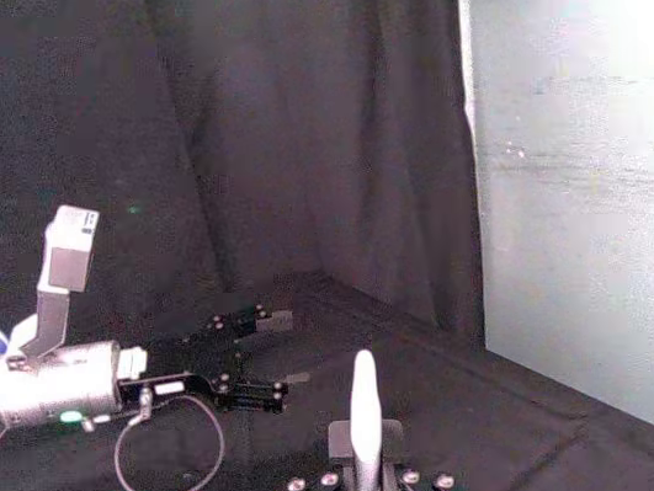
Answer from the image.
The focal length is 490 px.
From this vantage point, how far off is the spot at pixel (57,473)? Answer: 45.8 cm
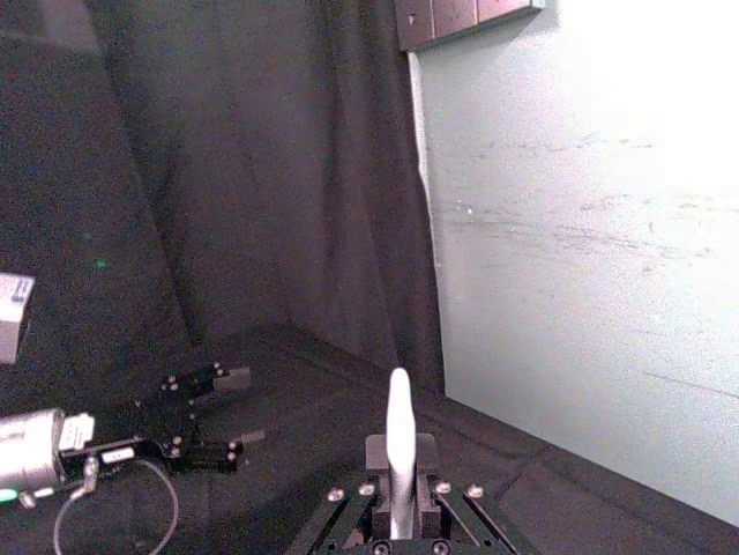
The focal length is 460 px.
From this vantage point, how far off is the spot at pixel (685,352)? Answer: 62.7 cm
